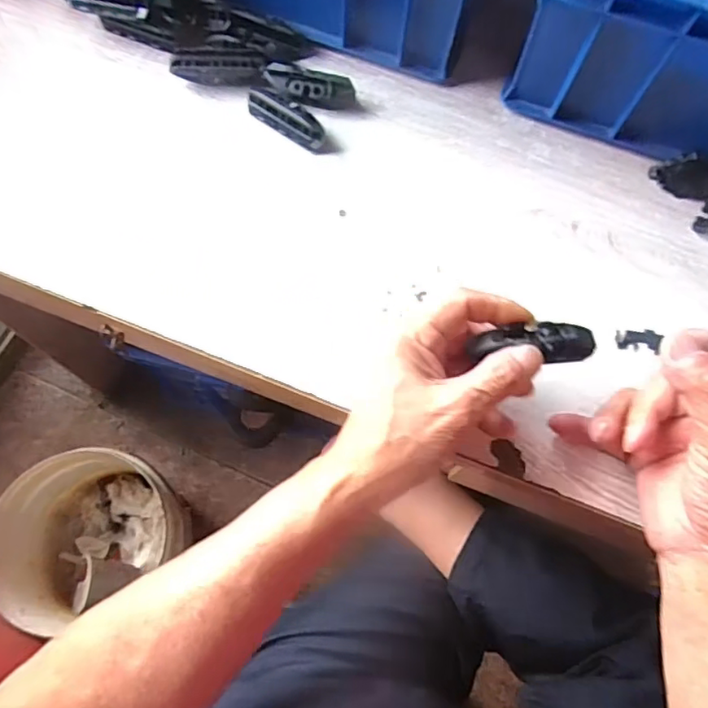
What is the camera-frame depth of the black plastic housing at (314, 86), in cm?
43.4
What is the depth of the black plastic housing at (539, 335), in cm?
31.9
